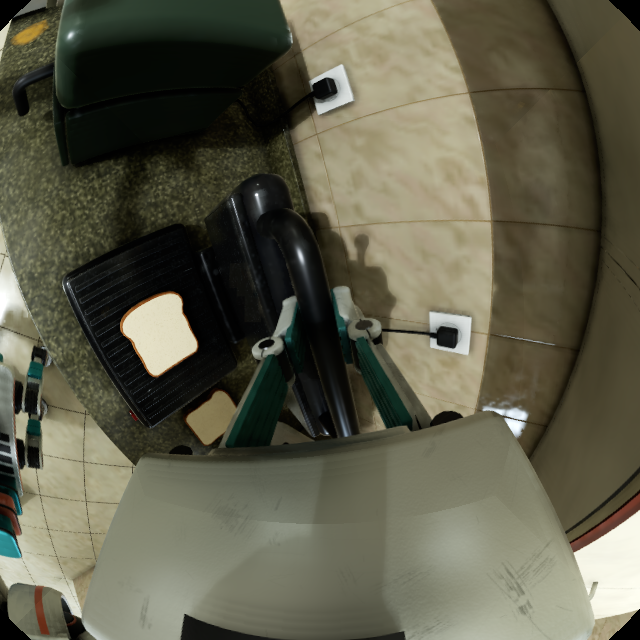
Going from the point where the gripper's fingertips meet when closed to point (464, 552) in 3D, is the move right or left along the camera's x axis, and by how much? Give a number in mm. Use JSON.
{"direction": "right", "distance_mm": 23}

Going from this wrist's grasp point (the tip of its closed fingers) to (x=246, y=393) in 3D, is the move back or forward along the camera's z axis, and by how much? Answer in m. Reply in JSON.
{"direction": "back", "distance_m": 0.072}

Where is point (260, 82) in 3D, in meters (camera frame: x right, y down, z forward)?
(-0.133, -0.531, 0.398)

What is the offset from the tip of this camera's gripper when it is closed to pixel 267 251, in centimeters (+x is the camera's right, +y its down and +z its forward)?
(-4.1, -5.2, 2.3)

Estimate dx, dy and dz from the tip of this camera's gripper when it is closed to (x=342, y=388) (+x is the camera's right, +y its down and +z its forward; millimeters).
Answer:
(17, 51, 11)

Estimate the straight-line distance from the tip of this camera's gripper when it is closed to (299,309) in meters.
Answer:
0.01

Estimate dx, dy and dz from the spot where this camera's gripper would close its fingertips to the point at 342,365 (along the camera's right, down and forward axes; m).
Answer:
(0.016, 0.033, 0.006)

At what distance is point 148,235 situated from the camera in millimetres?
330

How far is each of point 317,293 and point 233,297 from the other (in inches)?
9.48

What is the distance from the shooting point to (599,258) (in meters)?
0.21

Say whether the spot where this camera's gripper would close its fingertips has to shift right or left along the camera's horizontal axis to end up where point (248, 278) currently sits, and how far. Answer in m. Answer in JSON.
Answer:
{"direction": "left", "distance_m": 0.062}

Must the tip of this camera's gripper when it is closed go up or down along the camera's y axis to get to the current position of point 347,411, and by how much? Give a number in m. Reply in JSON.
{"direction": "down", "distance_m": 0.073}

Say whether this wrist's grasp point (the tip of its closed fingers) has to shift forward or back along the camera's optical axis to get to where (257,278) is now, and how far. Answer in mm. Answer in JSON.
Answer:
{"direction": "forward", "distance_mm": 33}

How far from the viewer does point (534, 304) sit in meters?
0.32

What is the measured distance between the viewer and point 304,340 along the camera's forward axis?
6.48 inches

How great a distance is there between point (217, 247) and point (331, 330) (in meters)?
0.23

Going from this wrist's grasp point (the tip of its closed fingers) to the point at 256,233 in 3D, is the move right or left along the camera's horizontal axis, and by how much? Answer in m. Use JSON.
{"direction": "left", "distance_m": 0.049}

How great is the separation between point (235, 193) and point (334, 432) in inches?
9.35

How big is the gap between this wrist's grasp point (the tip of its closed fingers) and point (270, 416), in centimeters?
8.2

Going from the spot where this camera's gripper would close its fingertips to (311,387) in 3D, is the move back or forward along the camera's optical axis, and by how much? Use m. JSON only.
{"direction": "forward", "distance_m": 0.084}
